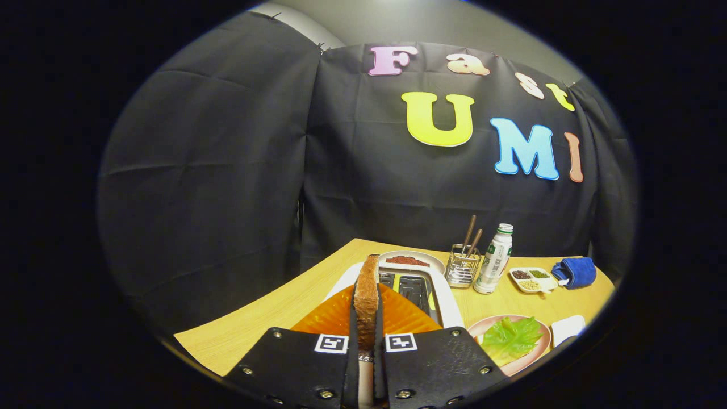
Is the distance from the camera to the white bottle located at (494, 261) smaller than the distance from the camera to the orange plate located at (326, 318)? (Y/N)
N
What's the range from the camera to the pink plate located at (481, 325) (centimetres)? Digits only.
22.1
From the white bottle located at (494, 261), how far is the pink plate located at (481, 325) (centimetres)? Digits only.
17.5
